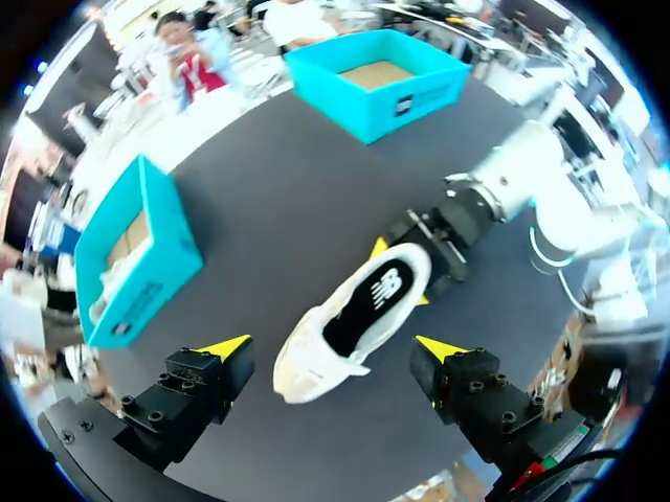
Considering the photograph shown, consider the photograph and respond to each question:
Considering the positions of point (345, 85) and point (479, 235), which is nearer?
point (479, 235)

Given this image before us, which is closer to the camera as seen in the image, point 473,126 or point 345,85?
point 345,85

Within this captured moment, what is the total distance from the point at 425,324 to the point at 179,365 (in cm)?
35.1

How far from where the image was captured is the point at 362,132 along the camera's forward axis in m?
0.398

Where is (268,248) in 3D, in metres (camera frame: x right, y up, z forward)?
(-0.116, 0.014, 0.385)

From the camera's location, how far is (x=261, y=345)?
343mm

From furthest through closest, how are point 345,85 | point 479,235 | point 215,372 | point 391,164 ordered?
point 391,164 → point 345,85 → point 479,235 → point 215,372

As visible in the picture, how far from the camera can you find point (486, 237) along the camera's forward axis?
1.182 ft

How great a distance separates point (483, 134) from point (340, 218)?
468 mm

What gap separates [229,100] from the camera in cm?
85.1

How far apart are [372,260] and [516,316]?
0.334 m

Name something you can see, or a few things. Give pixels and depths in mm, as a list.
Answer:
- black table [273,178]: 421 mm
- white shoe [351,315]: 304 mm

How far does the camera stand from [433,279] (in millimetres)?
297

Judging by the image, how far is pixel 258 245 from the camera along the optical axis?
0.388 metres

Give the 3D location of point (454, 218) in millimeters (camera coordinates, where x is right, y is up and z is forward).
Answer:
(139, 43, 224)

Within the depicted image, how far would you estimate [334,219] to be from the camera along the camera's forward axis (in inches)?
15.33

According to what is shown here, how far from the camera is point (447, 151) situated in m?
0.414

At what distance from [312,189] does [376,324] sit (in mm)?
268
